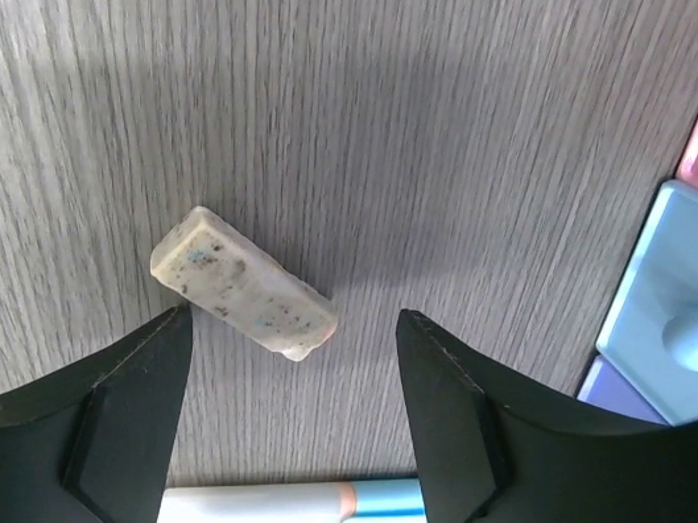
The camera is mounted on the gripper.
Which way is the blue block near <663, 307>, left or right of the gripper jaws?
a. left
b. right
=> b.
How far does the hand need to go straight ahead to be even with the blue block near <663, 307>? In inches, please.
=> 0.6 inches
